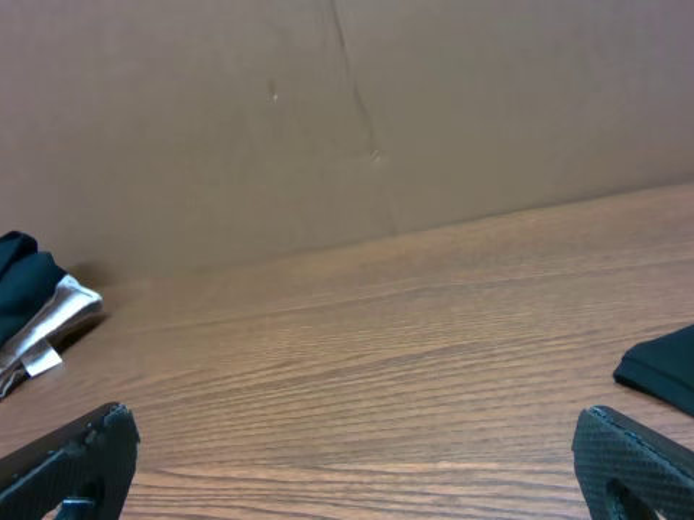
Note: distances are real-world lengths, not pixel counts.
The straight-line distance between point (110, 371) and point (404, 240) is 388mm.
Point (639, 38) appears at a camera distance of 473mm.
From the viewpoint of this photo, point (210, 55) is 561mm away.
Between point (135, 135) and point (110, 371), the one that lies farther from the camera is point (135, 135).
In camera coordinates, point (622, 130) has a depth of 523mm.
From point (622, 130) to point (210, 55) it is 488mm.
